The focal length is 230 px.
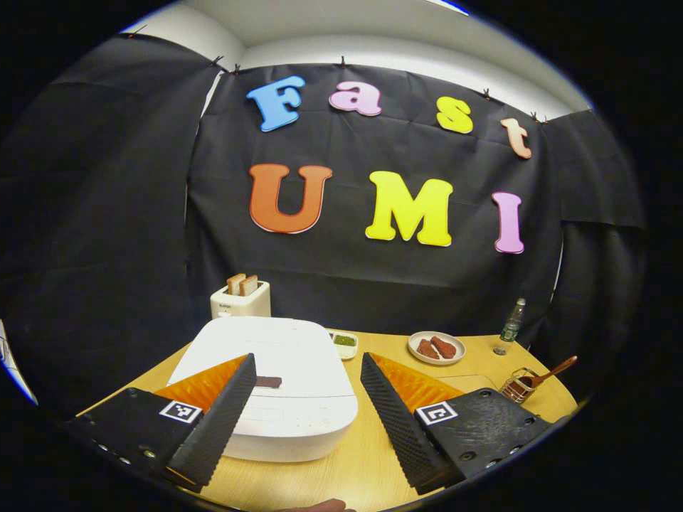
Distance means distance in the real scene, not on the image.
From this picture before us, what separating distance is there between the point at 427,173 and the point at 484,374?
80.6cm

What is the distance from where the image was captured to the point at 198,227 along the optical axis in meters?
0.727

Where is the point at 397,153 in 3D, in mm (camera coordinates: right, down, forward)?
(220, -441, 769)

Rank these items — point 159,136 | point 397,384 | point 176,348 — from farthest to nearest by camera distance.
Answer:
point 176,348
point 159,136
point 397,384

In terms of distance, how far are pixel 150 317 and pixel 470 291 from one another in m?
1.240

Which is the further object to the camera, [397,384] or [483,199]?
[483,199]

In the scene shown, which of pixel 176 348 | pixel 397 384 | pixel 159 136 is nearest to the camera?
pixel 397 384

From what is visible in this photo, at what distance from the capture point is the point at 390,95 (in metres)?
0.743

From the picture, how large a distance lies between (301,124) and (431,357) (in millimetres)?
1016

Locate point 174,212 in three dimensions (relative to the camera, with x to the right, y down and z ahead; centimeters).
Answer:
(-60.3, -18.6, 65.1)

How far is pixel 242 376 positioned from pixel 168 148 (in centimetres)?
88.6

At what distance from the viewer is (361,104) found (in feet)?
2.420

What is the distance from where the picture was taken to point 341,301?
31.03 inches

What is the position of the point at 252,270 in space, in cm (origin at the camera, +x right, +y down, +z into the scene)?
(-31.4, 5.8, 76.2)

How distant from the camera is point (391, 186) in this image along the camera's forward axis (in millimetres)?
774

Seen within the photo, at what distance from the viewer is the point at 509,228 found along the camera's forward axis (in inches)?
30.64

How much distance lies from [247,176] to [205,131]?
1.111ft

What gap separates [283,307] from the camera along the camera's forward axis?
0.779 meters

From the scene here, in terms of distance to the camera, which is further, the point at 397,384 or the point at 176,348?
the point at 176,348

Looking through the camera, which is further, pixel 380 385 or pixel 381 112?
pixel 381 112

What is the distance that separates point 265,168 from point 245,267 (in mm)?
420

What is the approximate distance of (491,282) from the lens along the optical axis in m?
0.810

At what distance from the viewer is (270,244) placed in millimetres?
762
